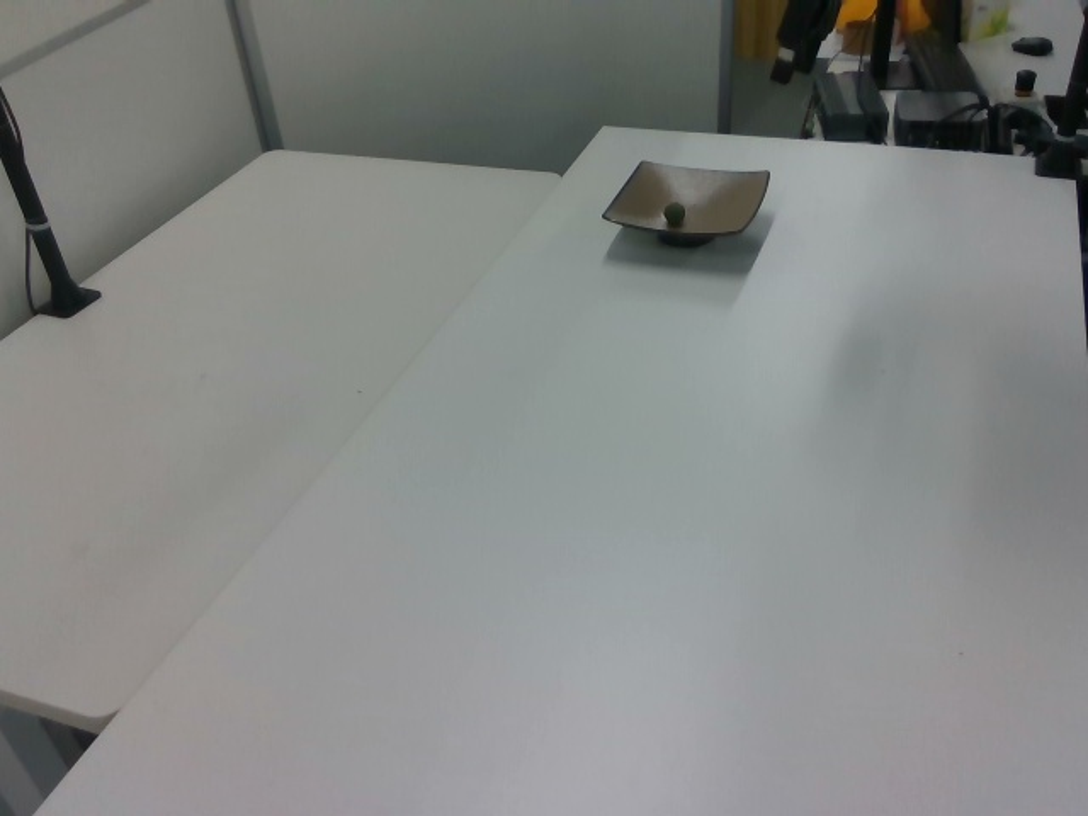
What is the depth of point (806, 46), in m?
1.21
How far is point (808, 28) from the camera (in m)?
1.12
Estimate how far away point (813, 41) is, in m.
1.20
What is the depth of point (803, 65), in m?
1.22
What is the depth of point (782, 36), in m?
1.10
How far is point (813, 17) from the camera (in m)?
1.12
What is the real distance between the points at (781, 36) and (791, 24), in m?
0.03
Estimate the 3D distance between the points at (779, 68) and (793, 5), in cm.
6.9
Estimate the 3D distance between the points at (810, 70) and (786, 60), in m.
0.10
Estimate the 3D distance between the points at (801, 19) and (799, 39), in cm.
2.0
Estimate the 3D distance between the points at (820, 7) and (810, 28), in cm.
2.5
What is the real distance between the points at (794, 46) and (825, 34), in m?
0.11
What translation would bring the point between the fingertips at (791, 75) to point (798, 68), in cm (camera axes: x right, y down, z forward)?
1.6, -1.9, 3.5
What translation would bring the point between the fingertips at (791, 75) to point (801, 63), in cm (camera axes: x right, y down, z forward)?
1.9, -2.4, 3.1
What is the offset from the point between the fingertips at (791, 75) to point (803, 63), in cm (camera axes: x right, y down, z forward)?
2.1, -2.4, 3.0
